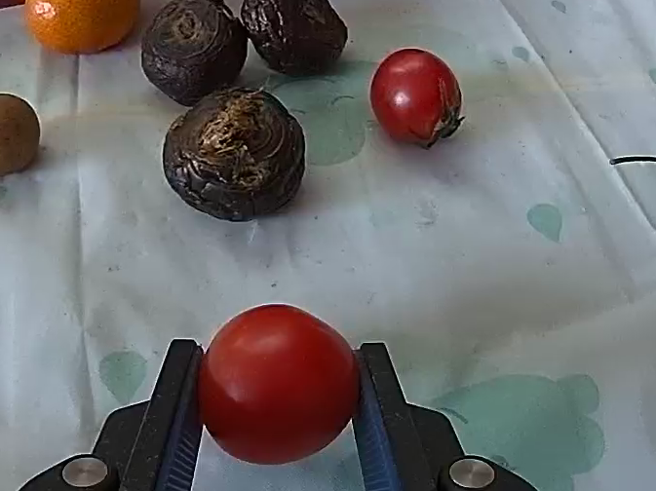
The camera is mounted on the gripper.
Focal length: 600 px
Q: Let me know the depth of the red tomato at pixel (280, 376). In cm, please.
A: roughly 10.2 centimeters
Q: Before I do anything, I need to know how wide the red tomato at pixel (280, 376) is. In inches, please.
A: roughly 1.1 inches
